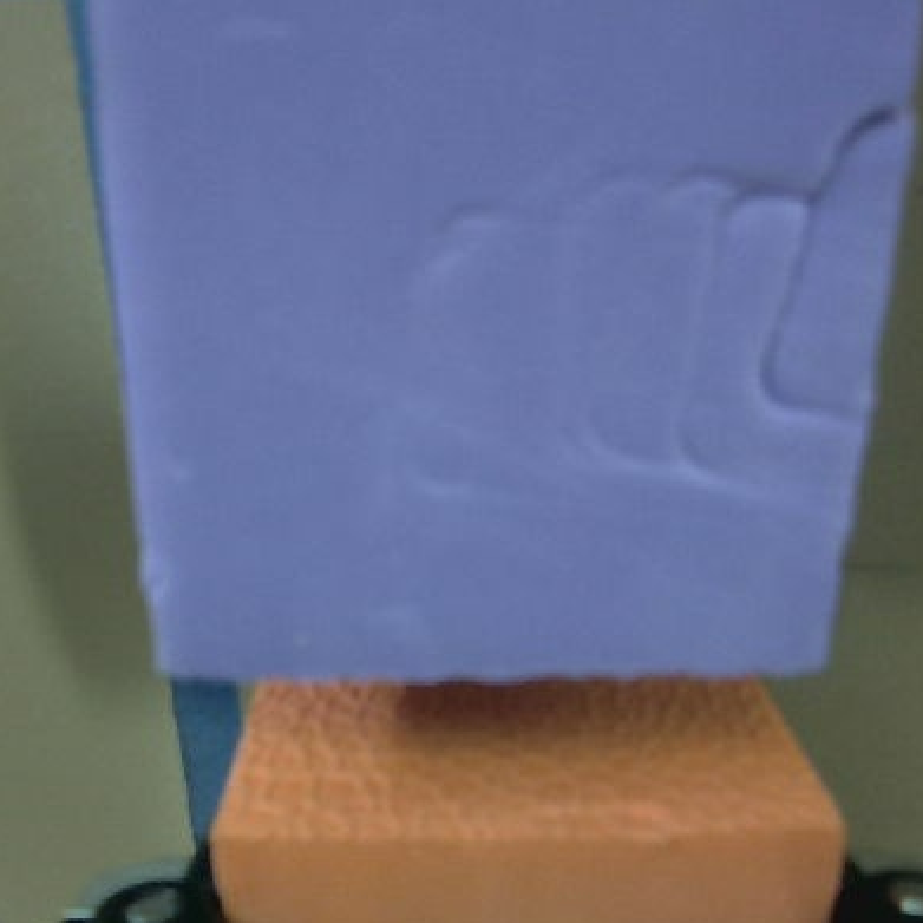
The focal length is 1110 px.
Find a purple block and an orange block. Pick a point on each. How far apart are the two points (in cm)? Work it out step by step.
Purple block: at (503, 251), depth ≈ 8.3 cm
Orange block: at (529, 886), depth ≈ 10.5 cm
Difference across the image ≈ 5.5 cm
Depth difference = 10.5 − 8.3 = 2.2 cm
Distance = √(difference across the image² + depth difference²) = √(5.5² + 2.2²) = 5.9 cm
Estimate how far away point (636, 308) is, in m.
0.084
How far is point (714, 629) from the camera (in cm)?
9.3
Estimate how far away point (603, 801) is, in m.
0.107
